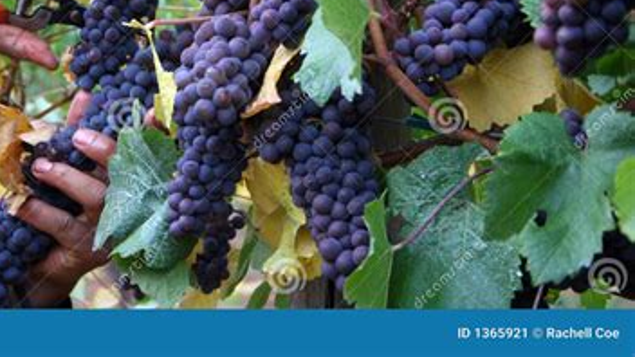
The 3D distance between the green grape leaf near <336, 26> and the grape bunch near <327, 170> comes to 13 cm.
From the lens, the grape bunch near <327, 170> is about 147 cm away.
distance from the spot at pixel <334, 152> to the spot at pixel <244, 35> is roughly 11 cm
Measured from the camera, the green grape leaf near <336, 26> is 139 cm away.
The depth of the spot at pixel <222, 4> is 154 cm.
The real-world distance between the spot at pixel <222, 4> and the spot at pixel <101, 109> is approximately 21 cm.
